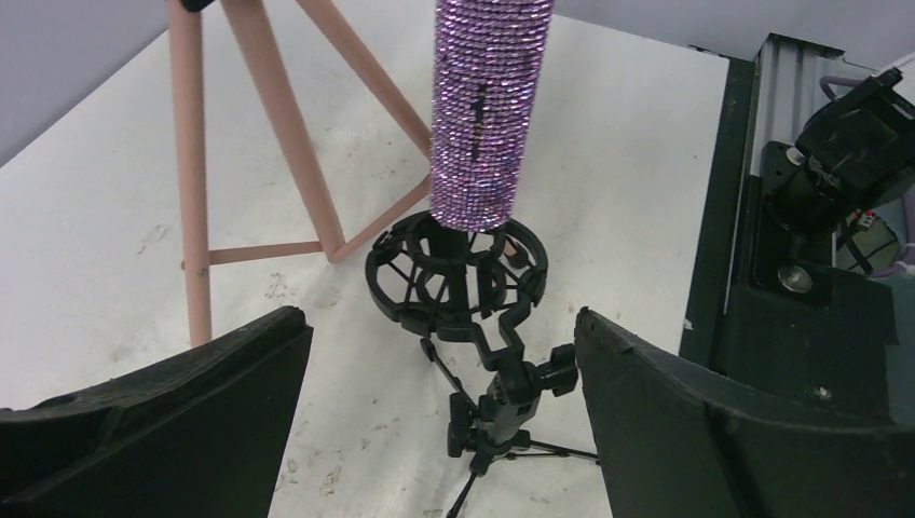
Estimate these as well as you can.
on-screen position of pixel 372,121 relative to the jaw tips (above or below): above
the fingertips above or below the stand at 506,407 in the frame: above
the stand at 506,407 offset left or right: 0.027 m to the right
